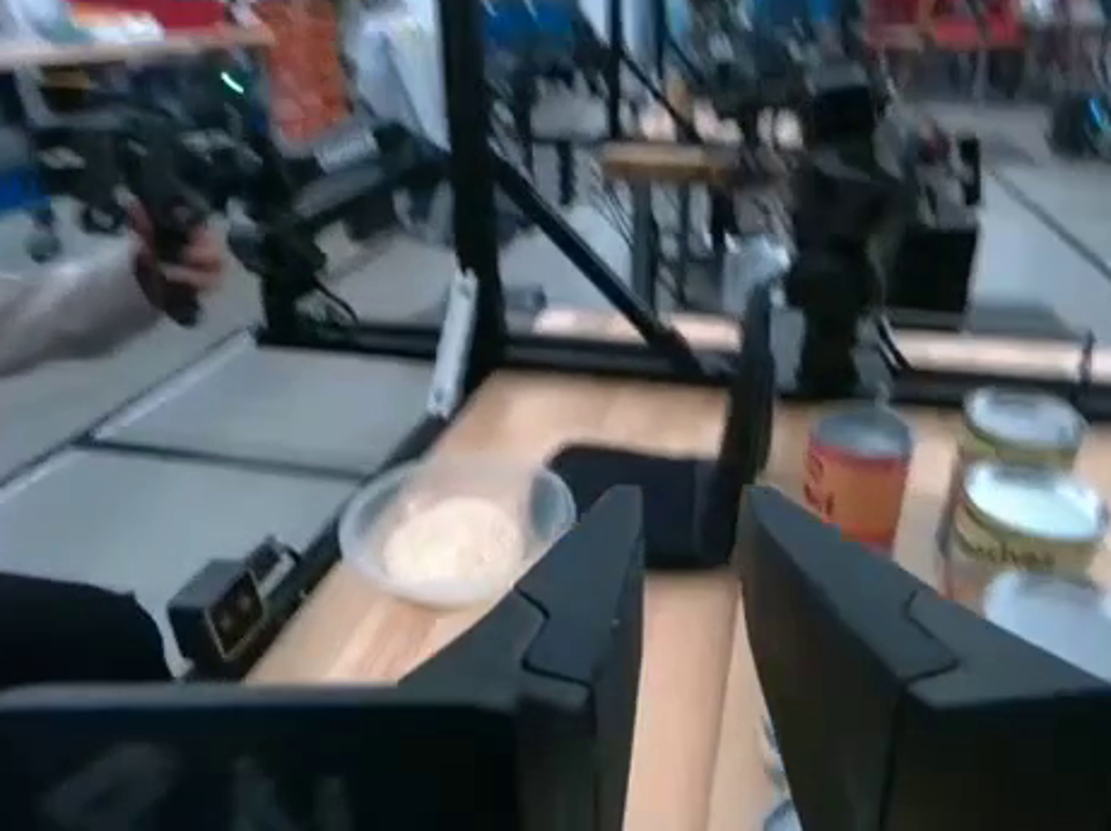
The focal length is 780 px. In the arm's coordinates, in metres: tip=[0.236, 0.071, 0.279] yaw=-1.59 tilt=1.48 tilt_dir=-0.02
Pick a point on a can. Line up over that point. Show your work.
Can: at (861, 434)
Going straight down, the gripper lands: below the picture
Gap right in the picture ≈ 0.135 m
Gap up in the picture ≈ 0.334 m
Picture right, in the arm's axes = (cos(yaw), sin(yaw)) = (cos(-1.59), sin(-1.59)) = (-0.019, -1.000)
Picture up, in the arm's axes = (-sin(yaw), cos(yaw)) = (1.000, -0.019)
Move = gap right × picture right + gap up × picture up = 0.135 × (-0.019, -1.000) + 0.334 × (1.000, -0.019) = (0.331, -0.141) m
Target = tip + move = (0.236, 0.071) + (0.331, -0.141) = (0.567, -0.070) m
Length of the move = √(0.331² + (-0.141)²) = 0.360 m
Lined up to begin with (within 0.02 m)? 0.360 ≥ 0.02, so no
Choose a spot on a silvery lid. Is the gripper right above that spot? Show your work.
Silvery lid: at (1032, 502)
Going straight down, the gripper lands: below the picture
Gap right in the picture ≈ 0.193 m
Gap up in the picture ≈ 0.235 m
Picture right, in the arm's axes = (cos(yaw), sin(yaw)) = (cos(-1.59), sin(-1.59)) = (-0.019, -1.000)
Picture up, in the arm's axes = (-sin(yaw), cos(yaw)) = (1.000, -0.019)
Move = gap right × picture right + gap up × picture up = 0.193 × (-0.019, -1.000) + 0.235 × (1.000, -0.019) = (0.231, -0.197) m
Target = tip + move = (0.236, 0.071) + (0.231, -0.197) = (0.467, -0.126) m
Length of the move = √(0.231² + (-0.197)²) = 0.304 m
Lined up (within 0.02 m)? 0.304 ≥ 0.02, so no
